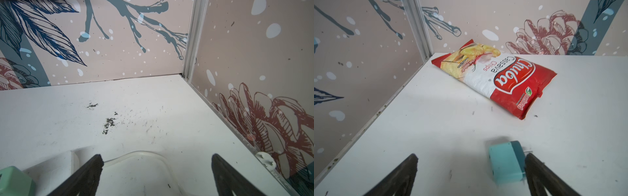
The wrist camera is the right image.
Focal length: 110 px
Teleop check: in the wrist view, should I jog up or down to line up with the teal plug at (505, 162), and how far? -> Should be 1.8 inches down.
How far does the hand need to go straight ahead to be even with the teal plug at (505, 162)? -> I'd say 1.0 inches.
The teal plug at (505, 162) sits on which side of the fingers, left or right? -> Should be right.
